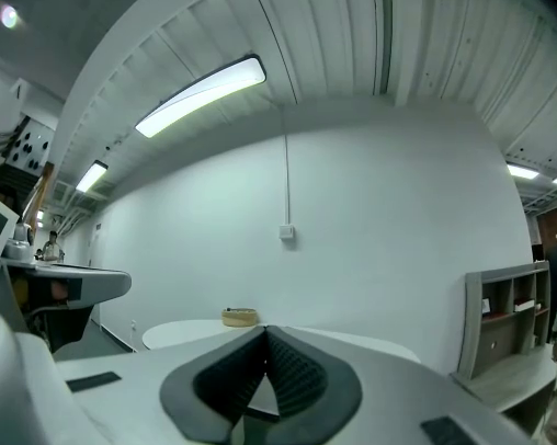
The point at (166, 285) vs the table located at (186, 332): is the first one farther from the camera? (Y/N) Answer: Y.
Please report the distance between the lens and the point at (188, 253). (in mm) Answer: 1448 millimetres.
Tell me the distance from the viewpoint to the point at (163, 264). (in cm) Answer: 149.5 centimetres.
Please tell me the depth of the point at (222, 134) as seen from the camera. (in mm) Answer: 1930 millimetres.
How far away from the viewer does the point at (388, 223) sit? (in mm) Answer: 1076 millimetres.
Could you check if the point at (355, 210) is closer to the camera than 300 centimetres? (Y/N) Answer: Y.
